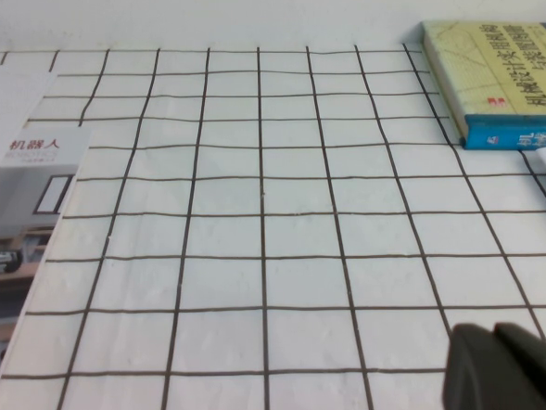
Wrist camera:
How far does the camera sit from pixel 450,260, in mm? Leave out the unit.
339
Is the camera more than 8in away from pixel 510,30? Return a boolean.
True
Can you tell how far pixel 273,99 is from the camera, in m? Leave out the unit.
0.481
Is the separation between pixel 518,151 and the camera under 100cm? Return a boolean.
True
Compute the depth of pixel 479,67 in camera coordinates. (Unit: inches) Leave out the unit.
18.8
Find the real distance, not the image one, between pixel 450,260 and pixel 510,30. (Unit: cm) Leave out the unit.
30.2
